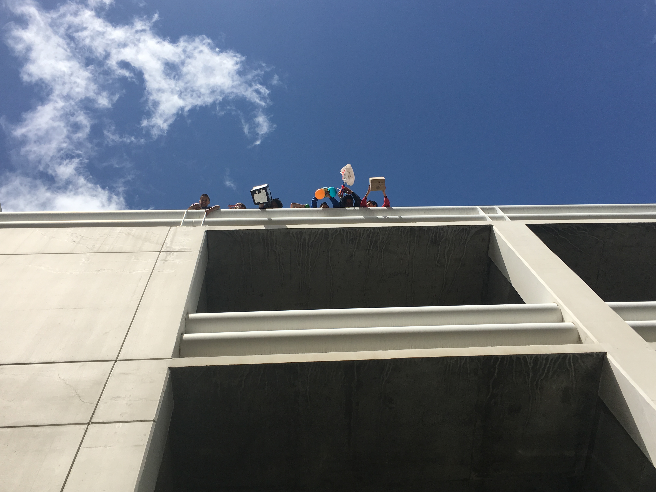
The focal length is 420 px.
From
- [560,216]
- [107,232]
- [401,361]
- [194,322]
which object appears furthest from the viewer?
[560,216]

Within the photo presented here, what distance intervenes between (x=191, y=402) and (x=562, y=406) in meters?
4.78

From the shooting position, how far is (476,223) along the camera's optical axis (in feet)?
29.6

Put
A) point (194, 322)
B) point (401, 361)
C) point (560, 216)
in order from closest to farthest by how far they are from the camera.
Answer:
1. point (401, 361)
2. point (194, 322)
3. point (560, 216)

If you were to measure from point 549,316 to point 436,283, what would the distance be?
3.11 m

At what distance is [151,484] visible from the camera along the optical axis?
4461mm

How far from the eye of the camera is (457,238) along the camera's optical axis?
8.99 meters

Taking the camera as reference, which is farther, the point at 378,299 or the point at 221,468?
the point at 378,299

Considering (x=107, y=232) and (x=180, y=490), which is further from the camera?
(x=107, y=232)

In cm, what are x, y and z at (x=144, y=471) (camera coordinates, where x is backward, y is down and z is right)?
(-421, 225, -183)

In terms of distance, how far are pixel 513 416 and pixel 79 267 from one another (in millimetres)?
7079

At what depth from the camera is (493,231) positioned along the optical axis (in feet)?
29.1

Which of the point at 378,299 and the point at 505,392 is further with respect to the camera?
the point at 378,299

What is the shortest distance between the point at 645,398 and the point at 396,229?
520 cm

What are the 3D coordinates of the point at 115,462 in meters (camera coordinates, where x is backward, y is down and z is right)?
(-4.17, 2.15, -2.11)

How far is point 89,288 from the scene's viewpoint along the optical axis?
21.8 ft

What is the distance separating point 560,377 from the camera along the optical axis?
17.8 feet

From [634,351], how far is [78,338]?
7.30 meters

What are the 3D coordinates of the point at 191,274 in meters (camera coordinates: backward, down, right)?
(-7.14, 0.49, -2.32)

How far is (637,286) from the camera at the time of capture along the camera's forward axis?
9531 mm

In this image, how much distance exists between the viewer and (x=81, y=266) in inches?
283

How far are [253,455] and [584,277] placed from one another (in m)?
8.18

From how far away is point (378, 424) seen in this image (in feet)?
18.0
